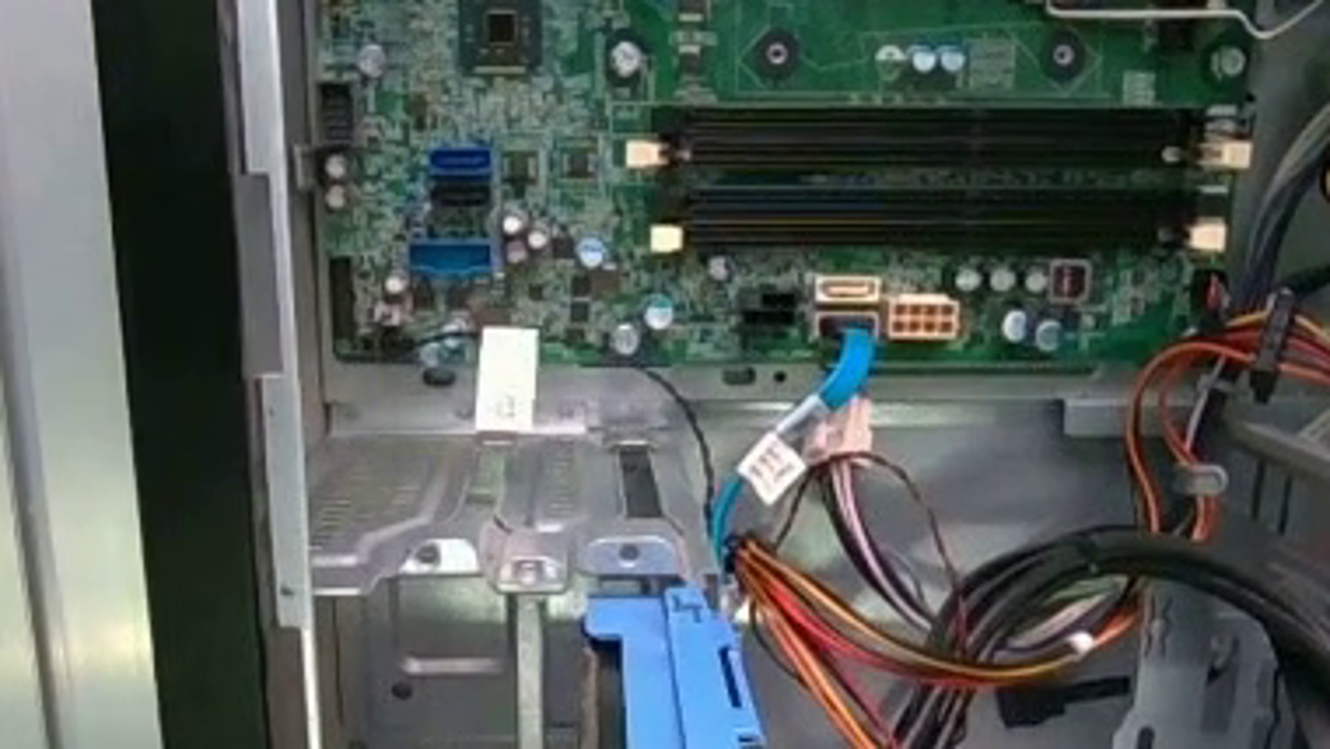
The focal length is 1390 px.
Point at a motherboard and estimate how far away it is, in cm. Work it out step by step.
Position in the image: (698, 75)
Endpoints: (316, 33), (1247, 33)
Apparent size = 1247 - 316 = 931 px
True size ~ 24.3 cm
Distance = focal length * true size / apparent size = 1390 * 24.3 / 931 = 36.3 cm
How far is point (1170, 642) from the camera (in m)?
0.36
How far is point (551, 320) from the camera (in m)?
0.38
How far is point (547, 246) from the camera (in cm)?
37.3
